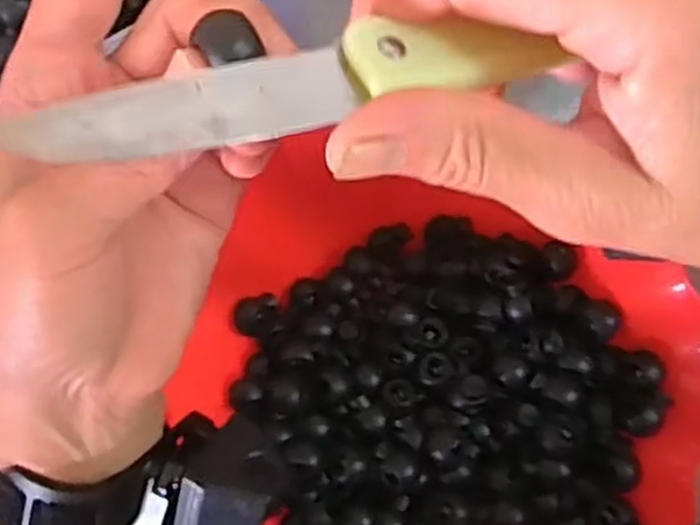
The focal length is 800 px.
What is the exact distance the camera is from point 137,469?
0.262m

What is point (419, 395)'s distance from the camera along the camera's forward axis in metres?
0.347

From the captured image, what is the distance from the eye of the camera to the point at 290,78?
170 millimetres

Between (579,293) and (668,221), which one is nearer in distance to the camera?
(668,221)

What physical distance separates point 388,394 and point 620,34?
0.716ft

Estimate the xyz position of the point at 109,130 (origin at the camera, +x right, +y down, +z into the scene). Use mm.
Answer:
(-45, -25, 154)

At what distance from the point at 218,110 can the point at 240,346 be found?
21.2 cm

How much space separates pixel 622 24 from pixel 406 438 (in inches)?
8.52

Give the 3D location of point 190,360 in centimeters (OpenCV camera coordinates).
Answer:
(-6.8, 4.2, 34.6)

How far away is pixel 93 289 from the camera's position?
205mm

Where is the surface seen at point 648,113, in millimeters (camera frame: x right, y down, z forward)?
(60, -30, 161)

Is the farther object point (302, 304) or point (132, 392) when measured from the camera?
point (302, 304)

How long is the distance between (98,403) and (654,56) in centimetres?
17.2

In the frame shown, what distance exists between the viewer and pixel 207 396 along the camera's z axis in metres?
0.343

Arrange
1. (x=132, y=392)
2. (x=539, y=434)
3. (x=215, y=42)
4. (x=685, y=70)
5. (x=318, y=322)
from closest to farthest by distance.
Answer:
(x=685, y=70) < (x=215, y=42) < (x=132, y=392) < (x=539, y=434) < (x=318, y=322)

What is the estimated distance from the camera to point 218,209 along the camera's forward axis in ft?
0.789

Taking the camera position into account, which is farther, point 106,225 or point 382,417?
point 382,417

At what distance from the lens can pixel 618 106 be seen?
0.165m

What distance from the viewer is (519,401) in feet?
1.092

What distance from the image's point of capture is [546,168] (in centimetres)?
16.9

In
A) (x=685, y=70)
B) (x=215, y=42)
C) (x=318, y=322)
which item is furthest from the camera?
(x=318, y=322)

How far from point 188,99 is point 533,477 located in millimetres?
230

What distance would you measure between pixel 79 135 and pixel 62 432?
11.8cm
